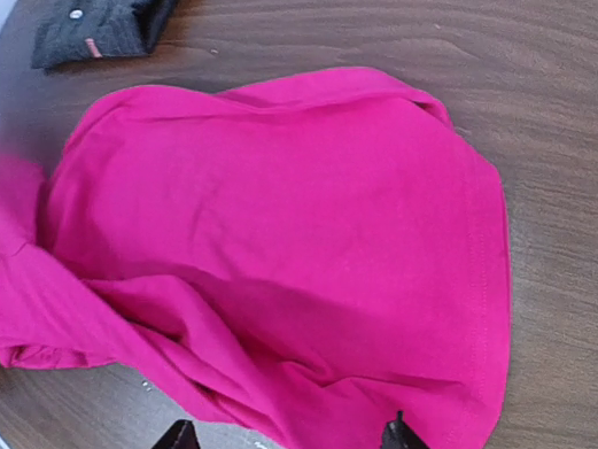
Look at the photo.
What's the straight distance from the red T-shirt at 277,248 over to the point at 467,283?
approx. 11.8 cm
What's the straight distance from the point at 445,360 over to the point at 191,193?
approx. 20.3 cm
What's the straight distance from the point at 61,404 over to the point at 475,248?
approx. 37.2 cm
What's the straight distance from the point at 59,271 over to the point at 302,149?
approx. 19.4 cm
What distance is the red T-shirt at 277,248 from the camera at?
approx. 24.7 cm
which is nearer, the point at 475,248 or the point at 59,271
the point at 475,248
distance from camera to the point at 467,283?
approx. 19.8 cm
